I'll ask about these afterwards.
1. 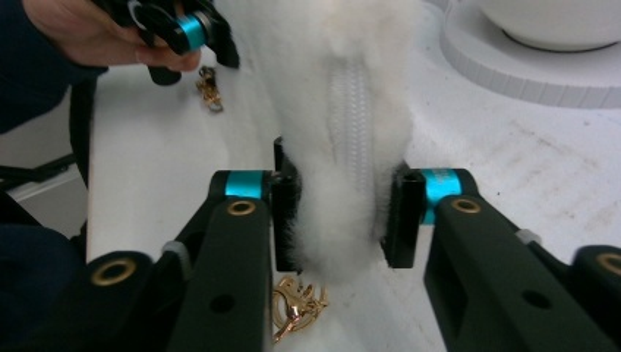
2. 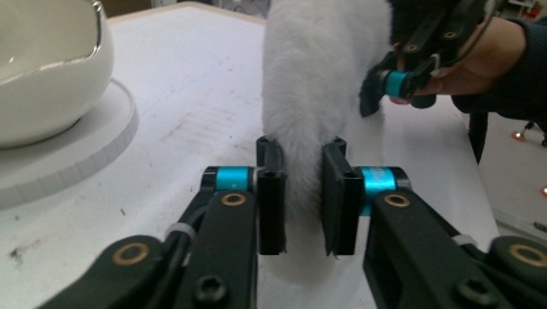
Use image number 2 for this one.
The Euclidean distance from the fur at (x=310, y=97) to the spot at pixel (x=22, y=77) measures 5.9 in.
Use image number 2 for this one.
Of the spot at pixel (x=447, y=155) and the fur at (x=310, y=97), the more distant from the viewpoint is the spot at pixel (x=447, y=155).
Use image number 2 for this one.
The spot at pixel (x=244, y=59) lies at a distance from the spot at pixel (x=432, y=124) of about 10.1 in.
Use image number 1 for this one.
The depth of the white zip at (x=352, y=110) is 3.4 in.
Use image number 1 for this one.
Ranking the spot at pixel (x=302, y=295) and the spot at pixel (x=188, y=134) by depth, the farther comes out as the spot at pixel (x=188, y=134).
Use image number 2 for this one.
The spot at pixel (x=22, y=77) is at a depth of 5.6 in.
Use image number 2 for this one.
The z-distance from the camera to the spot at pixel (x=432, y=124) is 12.9 in.
